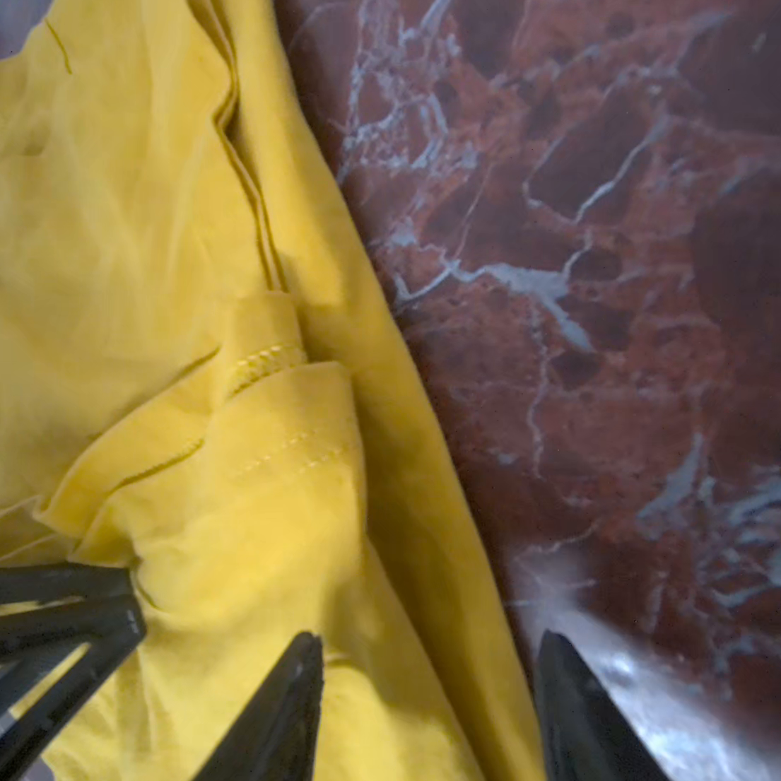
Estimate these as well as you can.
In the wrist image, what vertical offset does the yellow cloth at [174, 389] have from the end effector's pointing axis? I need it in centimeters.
2.1 centimetres up
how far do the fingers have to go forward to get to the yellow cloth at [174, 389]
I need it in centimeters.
6.7 centimetres
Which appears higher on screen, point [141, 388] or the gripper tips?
point [141, 388]
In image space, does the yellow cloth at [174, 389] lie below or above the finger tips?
above
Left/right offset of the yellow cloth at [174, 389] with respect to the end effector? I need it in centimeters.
7.3 centimetres left
